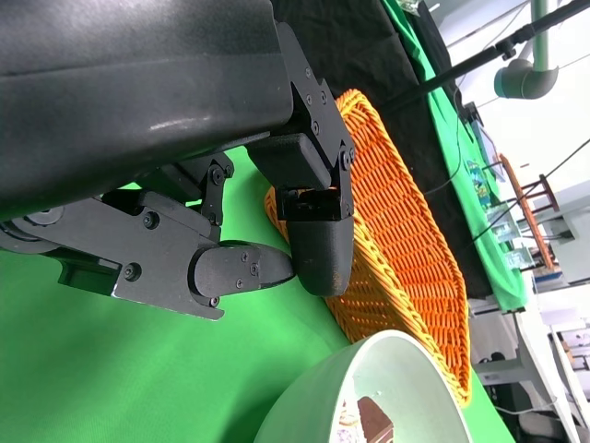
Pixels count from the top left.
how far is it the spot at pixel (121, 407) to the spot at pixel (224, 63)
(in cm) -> approx 18.3 cm
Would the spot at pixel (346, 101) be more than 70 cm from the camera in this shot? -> Nope
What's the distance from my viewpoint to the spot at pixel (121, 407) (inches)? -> Maybe 7.1 in.
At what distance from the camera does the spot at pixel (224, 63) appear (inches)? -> It's roughly 2.8 in from the lens.
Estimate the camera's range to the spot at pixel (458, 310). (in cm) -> That's 43.4 cm.
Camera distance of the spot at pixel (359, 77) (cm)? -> Around 83.3 cm.
